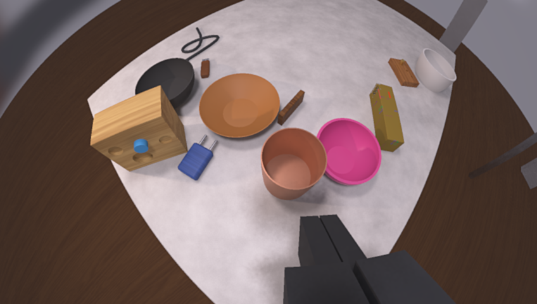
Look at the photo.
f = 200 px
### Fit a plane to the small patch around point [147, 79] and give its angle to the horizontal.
75°

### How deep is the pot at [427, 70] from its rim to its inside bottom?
2.2 in

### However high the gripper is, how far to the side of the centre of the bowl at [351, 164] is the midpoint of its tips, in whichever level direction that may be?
5.2 in

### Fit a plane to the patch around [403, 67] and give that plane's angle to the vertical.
86°

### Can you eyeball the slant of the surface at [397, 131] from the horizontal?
0°

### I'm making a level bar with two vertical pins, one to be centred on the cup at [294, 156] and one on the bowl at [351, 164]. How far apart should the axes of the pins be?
3.2 in

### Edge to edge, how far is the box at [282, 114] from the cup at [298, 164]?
1.8 in

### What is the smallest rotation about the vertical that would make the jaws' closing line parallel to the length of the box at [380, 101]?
81°

